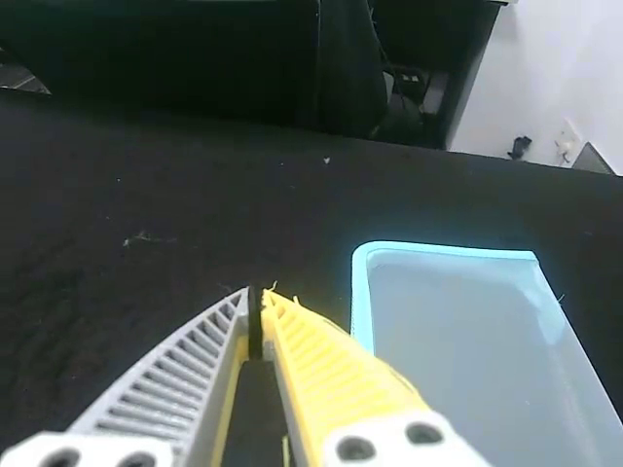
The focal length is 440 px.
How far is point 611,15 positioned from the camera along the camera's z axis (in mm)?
1225

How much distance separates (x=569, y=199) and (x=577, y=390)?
21.3cm

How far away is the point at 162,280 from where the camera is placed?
0.288 metres

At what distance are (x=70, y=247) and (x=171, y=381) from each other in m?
0.252

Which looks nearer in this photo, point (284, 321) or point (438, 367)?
point (284, 321)

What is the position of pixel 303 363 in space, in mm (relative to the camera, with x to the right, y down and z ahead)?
(1, 30, 98)

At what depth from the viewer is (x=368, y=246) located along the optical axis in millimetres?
321

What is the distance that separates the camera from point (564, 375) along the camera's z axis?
25.5 centimetres

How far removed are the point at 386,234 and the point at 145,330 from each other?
18.6 cm

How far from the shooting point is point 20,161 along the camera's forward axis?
37.9 centimetres

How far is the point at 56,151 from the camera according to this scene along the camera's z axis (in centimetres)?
39.5

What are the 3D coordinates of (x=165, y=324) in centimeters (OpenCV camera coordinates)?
(-8.0, 5.7, 26.2)

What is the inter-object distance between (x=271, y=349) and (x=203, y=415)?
34mm

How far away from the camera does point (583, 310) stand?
29.8 centimetres

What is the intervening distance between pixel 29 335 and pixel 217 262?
0.380ft

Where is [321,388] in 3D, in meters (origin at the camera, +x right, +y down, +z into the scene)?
(0.004, 0.032, 0.090)

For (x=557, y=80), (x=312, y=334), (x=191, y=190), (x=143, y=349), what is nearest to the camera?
(x=312, y=334)

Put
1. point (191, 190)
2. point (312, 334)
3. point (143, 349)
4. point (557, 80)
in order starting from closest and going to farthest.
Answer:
point (312, 334) < point (143, 349) < point (191, 190) < point (557, 80)

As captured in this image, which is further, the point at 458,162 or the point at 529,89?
the point at 529,89

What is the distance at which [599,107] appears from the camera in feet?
4.239

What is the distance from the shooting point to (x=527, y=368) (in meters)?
0.257

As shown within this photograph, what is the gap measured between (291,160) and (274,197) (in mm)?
62

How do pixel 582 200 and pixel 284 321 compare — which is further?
pixel 582 200
